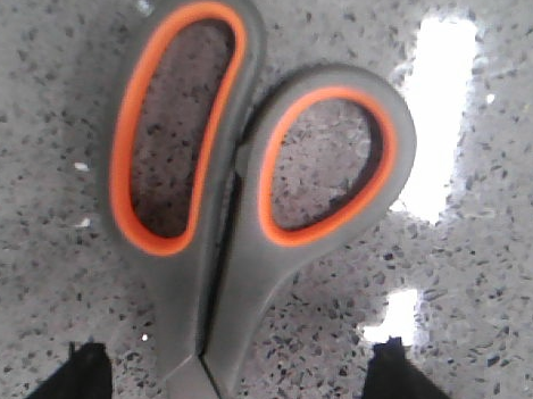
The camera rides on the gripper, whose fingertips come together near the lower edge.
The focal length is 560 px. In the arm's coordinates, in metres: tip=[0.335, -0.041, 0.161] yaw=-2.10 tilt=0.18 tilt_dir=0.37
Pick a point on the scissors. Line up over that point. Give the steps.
Scissors: at (214, 275)
Going straight down, the gripper lands at: (253, 319)
Error right in the image ~ -0.011 m
Error up in the image ~ 0.010 m
Image right, in the arm's axes = (cos(yaw), sin(yaw)) = (cos(-2.10), sin(-2.10)) = (-0.505, -0.863)
Image up, in the arm's axes = (-sin(yaw), cos(yaw)) = (0.863, -0.505)
Move = error right * image right + error up * image up = -0.011 * (-0.505, -0.863) + 0.010 * (0.863, -0.505) = (0.014, 0.004) m
Target = tip + move = (0.335, -0.041) + (0.014, 0.004) = (0.349, -0.037) m
Distance to move = sqrt(0.014**2 + 0.004**2) = 0.015 m
Lined up to begin with (within 0.02 m)? 0.015 < 0.02, so yes
